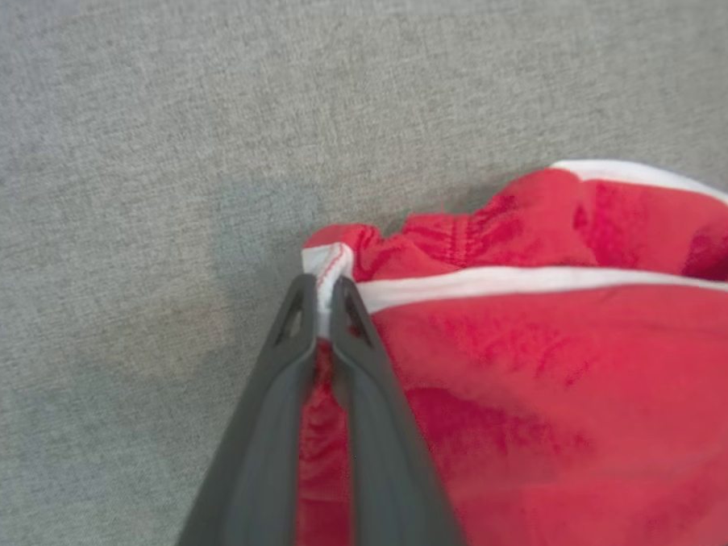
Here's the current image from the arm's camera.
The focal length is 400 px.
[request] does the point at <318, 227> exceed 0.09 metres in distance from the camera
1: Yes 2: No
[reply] 1
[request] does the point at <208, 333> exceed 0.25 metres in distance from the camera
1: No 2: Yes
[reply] 1
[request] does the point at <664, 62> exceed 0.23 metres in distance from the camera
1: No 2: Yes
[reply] 1
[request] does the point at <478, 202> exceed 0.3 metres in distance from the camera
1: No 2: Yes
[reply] 1
